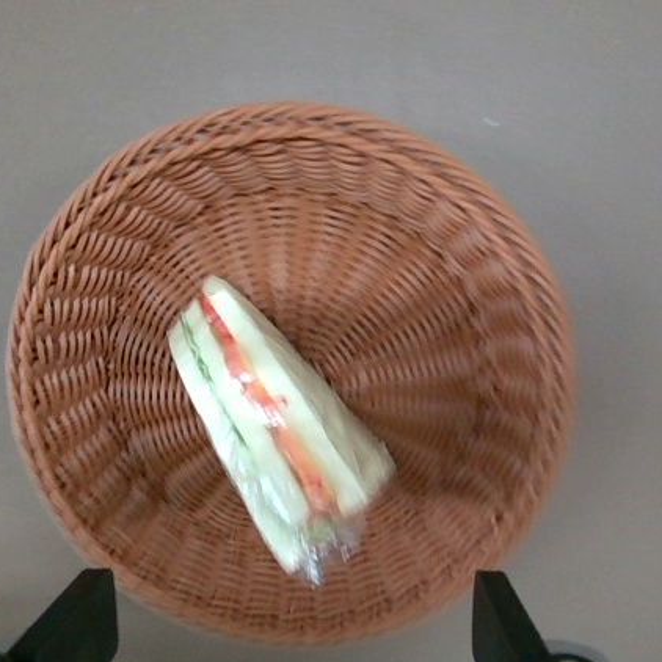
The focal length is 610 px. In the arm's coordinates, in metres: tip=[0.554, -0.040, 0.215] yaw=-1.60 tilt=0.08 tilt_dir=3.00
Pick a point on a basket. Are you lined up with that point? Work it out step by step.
Basket: pixel (391, 265)
Going straight down, the gripper lands at: (317, 446)
Offset right in the picture ≈ 0.038 m
Offset up in the picture ≈ 0.073 m
Picture right, in the arm's axes = (cos(yaw), sin(yaw)) = (cos(-1.60), sin(-1.60)) = (-0.029, -1.000)
Picture up, in the arm's axes = (-sin(yaw), cos(yaw)) = (1.000, -0.029)
Move = offset right · picture right + offset up · picture up = 0.038 · (-0.029, -1.000) + 0.073 · (1.000, -0.029) = (0.072, -0.040) m
Target = tip + move = (0.554, -0.040) + (0.072, -0.040) = (0.626, -0.080) m
Length of the move = √(0.072² + (-0.040)²) = 0.082 m
Lined up (within 0.02 m)? 0.082 ≥ 0.02, so no
